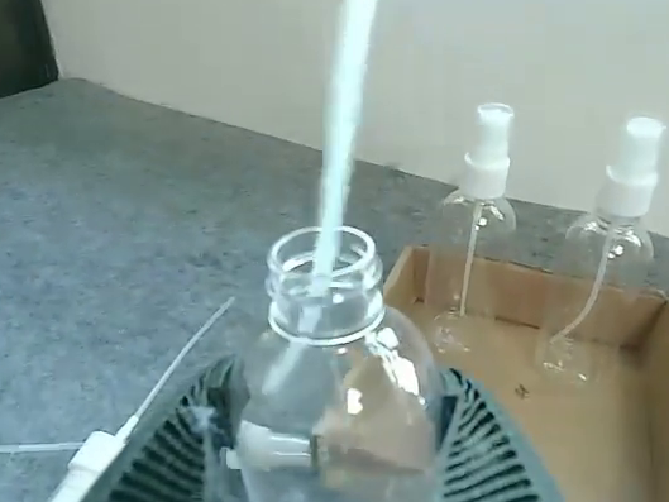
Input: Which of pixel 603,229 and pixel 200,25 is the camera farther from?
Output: Pixel 200,25.
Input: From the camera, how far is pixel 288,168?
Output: Approximately 52.3 centimeters.
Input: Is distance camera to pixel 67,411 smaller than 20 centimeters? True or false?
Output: False.
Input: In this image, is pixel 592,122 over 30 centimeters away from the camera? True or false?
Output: True.
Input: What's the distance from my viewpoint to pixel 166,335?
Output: Approximately 33.9 centimeters.
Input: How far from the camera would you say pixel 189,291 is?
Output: Approximately 37.3 centimeters.
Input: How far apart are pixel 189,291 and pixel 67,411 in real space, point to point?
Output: Approximately 10.6 centimeters.
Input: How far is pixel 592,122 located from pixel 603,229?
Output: Approximately 19.1 centimeters.
